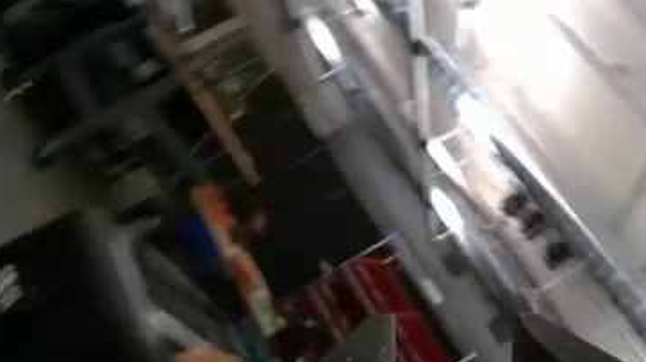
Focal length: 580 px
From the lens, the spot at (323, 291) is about 187.8 in away.
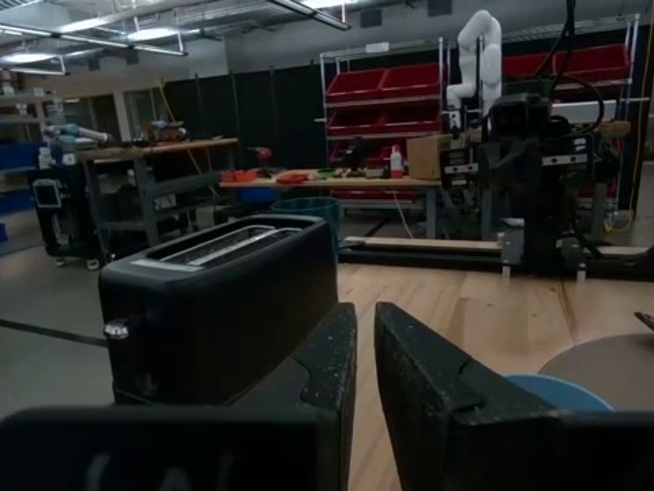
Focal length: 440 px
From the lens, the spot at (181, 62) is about 212.3 in away.
